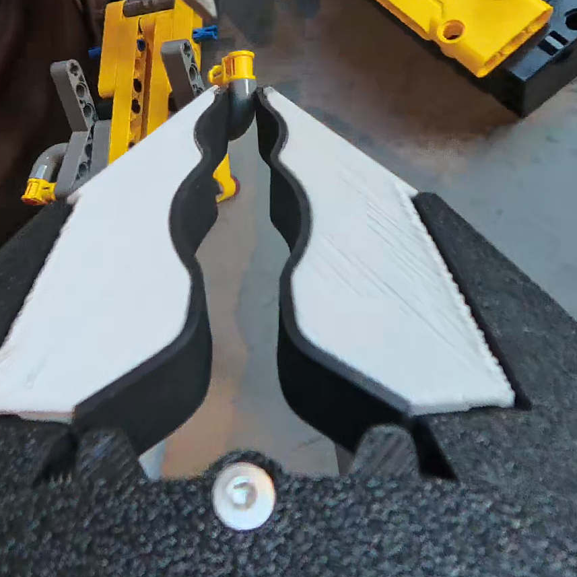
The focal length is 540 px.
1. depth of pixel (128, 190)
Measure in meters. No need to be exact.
0.09m
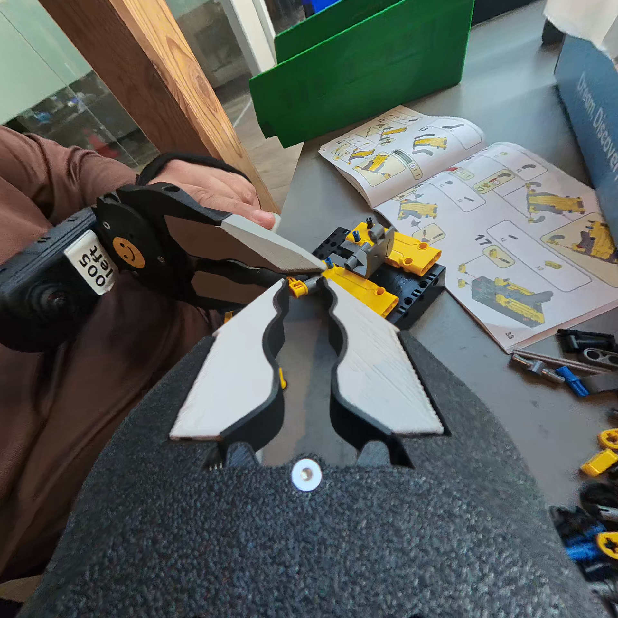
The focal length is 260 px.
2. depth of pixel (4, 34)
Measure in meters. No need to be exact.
1.52m
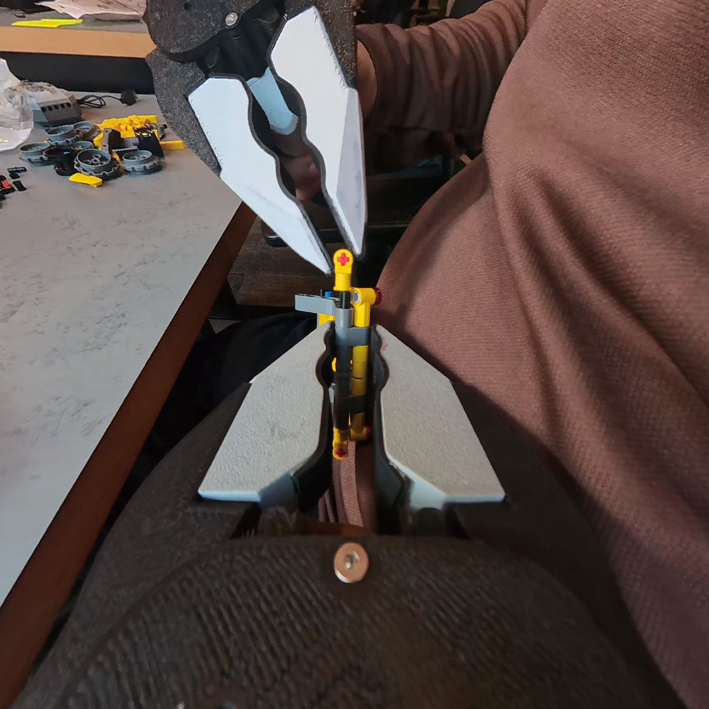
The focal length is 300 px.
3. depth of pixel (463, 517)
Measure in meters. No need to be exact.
0.06m
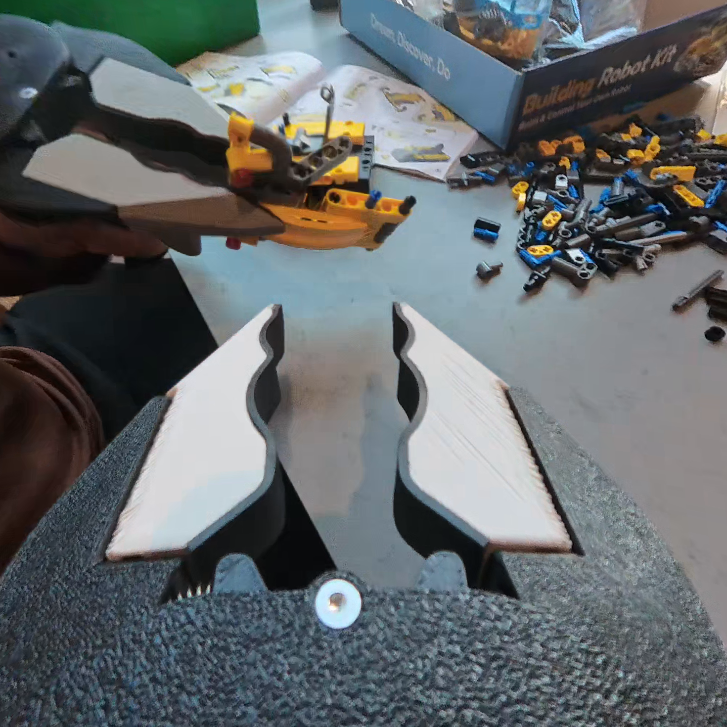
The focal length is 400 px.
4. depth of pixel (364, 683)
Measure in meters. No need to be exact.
0.05m
